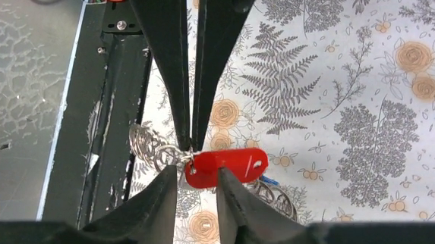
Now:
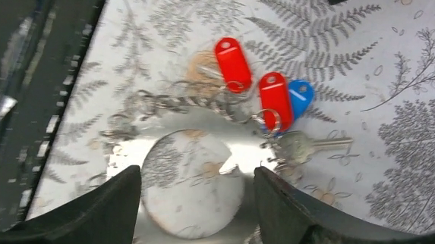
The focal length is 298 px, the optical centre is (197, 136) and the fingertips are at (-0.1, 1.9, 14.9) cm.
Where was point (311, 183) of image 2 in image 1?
[301, 168]
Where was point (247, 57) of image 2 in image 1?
[245, 100]
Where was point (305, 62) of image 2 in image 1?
[281, 96]
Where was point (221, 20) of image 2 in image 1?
[224, 80]
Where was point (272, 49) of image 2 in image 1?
[259, 92]
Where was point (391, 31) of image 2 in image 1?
[327, 68]
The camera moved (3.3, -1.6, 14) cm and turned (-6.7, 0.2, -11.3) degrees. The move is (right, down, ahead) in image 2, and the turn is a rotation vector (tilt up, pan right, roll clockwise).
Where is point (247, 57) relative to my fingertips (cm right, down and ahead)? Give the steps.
Match in image 1: (245, 100)
Lens distortion: small, but the shift is too small to rely on once the turn is undone
Estimated depth ≈ 24.2 cm
Right of the camera = (x − centre x) × depth / focal length = (247 − 197) × 24.2 / 298 = 4.1 cm
Down from the camera = (y − centre y) × depth / focal length = (57 − 136) × 24.2 / 298 = -6.4 cm
From the fingertips = (right, down, depth) − fingertips = (4.1, -6.4, 24.2) − (-0.1, 1.9, 14.9) = (4.2, -8.3, 9.3) cm
Between the fingers? no
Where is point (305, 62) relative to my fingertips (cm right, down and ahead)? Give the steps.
Match in image 1: (281, 96)
Lens distortion: small, but the shift is too small to rely on once the turn is undone
Estimated depth ≈ 23.3 cm
Right of the camera = (x − centre x) × depth / focal length = (305 − 197) × 23.3 / 298 = 8.4 cm
Down from the camera = (y − centre y) × depth / focal length = (62 − 136) × 23.3 / 298 = -5.8 cm
From the fingertips = (right, down, depth) − fingertips = (8.4, -5.8, 23.3) − (-0.1, 1.9, 14.9) = (8.5, -7.7, 8.4) cm
Between the fingers? no
